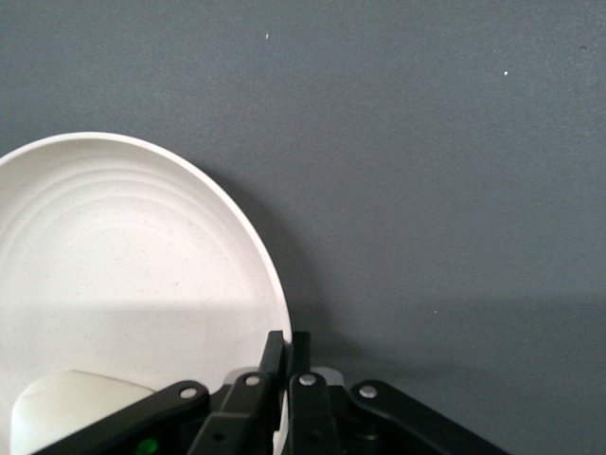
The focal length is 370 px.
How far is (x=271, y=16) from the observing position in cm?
17.3

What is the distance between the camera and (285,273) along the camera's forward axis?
178 millimetres

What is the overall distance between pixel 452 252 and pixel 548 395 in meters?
0.08

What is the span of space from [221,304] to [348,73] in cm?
12.3

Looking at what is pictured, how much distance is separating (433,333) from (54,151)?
0.19m

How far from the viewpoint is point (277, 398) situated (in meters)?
0.13

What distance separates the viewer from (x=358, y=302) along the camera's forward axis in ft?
0.57

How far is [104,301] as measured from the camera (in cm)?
18.4

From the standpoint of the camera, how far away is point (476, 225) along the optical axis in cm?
16.4

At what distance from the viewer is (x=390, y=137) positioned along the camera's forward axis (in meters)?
0.17

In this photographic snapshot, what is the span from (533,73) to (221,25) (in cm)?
14.5

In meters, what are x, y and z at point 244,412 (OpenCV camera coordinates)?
(-0.017, 0.051, 0.101)

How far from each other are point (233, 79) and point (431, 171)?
0.10 meters

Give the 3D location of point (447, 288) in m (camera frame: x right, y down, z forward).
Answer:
(0.065, 0.027, 0.168)

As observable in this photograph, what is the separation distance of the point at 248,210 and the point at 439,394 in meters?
0.13

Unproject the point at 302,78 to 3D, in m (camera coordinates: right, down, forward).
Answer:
(-0.001, -0.071, 0.172)

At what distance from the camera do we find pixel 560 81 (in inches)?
6.15

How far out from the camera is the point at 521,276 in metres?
0.16
